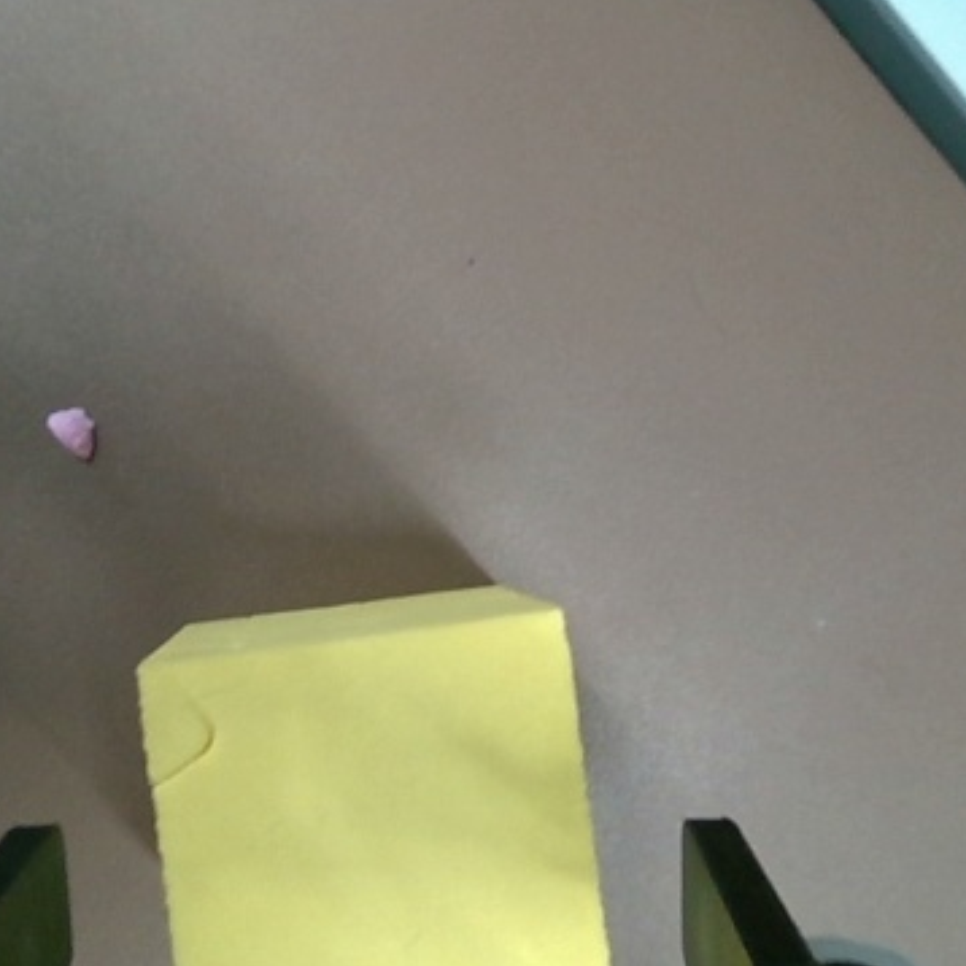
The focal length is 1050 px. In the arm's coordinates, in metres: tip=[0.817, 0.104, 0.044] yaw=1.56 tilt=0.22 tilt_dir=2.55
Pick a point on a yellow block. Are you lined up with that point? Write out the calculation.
Yellow block: pixel (373, 862)
Where the gripper would land: (377, 835)
Error right in the picture ~ -0.001 m
Error up in the picture ~ -0.001 m
Picture right, in the arm's axes = (cos(yaw), sin(yaw)) = (cos(1.56), sin(1.56)) = (0.011, 1.000)
Picture up, in the arm's axes = (-sin(yaw), cos(yaw)) = (-1.000, 0.011)
Move = error right * picture right + error up * picture up = -0.001 * (0.011, 1.000) + (-0.001) * (-1.000, 0.011) = (0.001, -0.001) m
Target = tip + move = (0.817, 0.104) + (0.001, -0.001) = (0.818, 0.103) m
Distance to move = sqrt(0.001**2 + (-0.001)**2) = 0.001 m
Lined up (within 0.02 m)? 0.001 < 0.02, so yes
